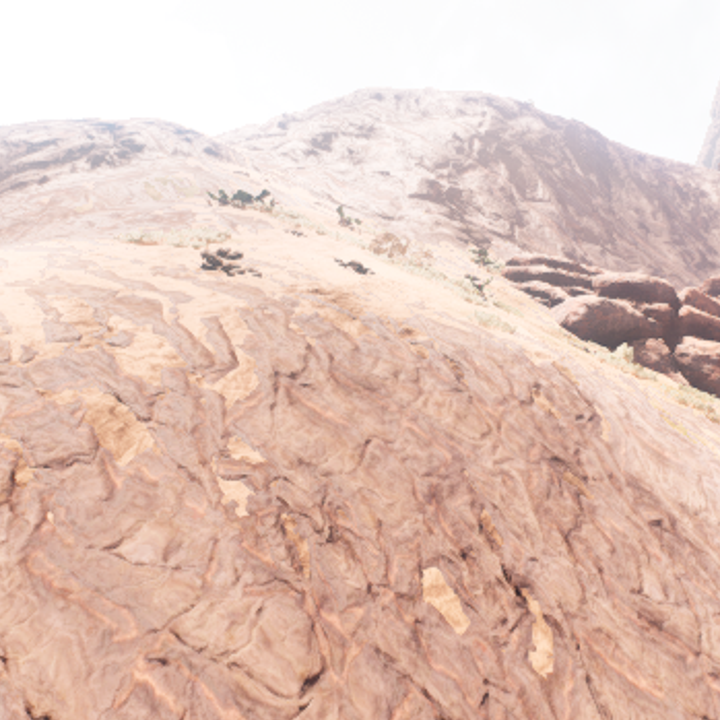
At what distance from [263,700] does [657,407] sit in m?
7.59

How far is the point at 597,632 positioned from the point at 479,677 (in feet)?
4.20

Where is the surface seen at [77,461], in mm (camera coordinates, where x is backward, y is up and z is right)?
(-4632, -629, -1782)

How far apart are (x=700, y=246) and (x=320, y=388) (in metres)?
42.4

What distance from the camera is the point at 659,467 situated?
736 centimetres

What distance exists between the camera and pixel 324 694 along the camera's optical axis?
3902 mm

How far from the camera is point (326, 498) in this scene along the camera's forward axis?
5204mm

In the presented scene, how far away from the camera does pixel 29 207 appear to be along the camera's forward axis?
15.1 metres

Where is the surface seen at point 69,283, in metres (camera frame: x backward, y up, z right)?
(-7.21, 0.82, -2.92)

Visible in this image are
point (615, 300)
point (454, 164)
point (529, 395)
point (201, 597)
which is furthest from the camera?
point (454, 164)

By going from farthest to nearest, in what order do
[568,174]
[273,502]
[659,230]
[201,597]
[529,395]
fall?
[659,230] > [568,174] > [529,395] > [273,502] > [201,597]

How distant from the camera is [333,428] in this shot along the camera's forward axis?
599 cm

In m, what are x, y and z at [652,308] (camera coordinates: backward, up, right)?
(-15.99, 1.33, 7.53)

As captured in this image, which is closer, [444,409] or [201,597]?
[201,597]

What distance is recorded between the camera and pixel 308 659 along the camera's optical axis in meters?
4.04

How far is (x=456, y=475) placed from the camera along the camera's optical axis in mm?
5992

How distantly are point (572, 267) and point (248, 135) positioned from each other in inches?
913

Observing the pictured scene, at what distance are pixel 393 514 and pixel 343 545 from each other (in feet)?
1.96

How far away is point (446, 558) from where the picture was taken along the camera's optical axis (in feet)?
16.8

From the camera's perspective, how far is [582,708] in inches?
175

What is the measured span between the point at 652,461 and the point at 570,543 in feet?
7.49

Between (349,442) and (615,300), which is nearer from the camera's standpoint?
(349,442)
